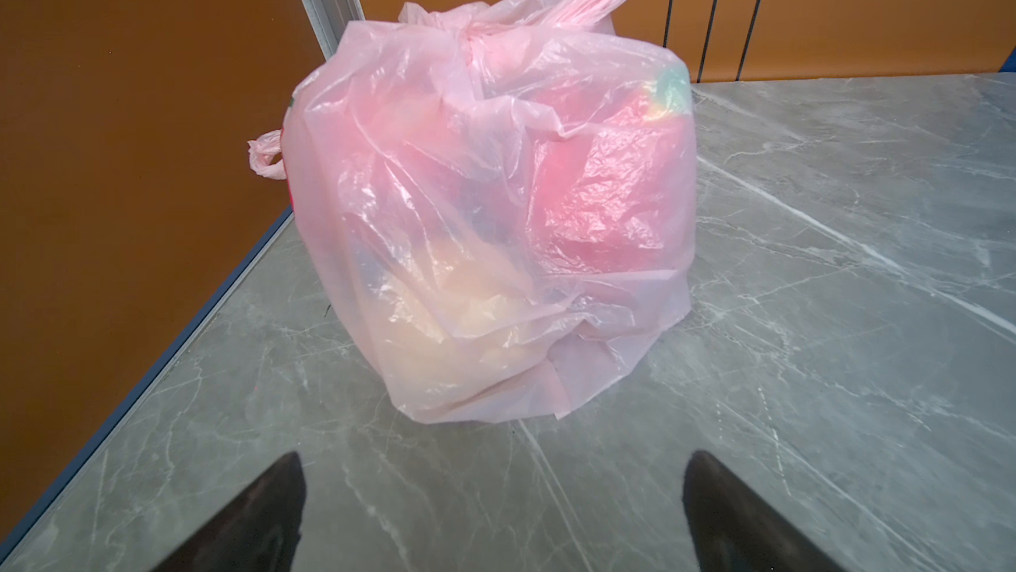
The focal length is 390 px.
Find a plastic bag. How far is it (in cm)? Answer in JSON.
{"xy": [484, 144], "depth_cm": 15.4}
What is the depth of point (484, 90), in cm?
17.7
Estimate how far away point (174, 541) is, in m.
0.170
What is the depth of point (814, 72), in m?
0.376
